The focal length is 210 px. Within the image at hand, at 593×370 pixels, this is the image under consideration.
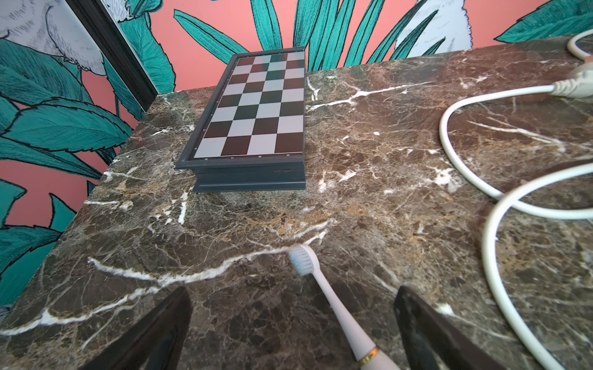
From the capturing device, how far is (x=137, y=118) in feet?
1.304

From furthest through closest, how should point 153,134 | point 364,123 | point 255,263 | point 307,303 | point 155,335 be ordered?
point 153,134, point 364,123, point 255,263, point 307,303, point 155,335

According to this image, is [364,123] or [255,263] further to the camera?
[364,123]

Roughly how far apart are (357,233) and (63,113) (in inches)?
15.46

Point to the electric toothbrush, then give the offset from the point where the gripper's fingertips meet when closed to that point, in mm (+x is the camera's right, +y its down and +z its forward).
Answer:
[334, 308], offset (28, 29, 41)

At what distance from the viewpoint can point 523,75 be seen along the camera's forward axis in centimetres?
28.2

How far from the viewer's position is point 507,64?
0.303m

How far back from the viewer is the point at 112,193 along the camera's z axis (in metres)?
0.249

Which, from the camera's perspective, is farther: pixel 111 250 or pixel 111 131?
pixel 111 131

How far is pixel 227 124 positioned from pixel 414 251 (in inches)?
8.45

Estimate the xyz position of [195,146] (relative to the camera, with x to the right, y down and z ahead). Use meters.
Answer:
(-0.101, -0.033, 0.218)

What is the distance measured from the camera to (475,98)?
0.257m

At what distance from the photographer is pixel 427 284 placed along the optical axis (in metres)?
0.149

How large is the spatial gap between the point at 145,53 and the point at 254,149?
0.328 meters

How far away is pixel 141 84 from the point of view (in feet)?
1.267

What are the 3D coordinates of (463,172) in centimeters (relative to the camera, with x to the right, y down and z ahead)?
(16.3, -0.6, 19.7)

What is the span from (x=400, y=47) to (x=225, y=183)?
1.260 feet

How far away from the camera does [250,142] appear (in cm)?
21.1
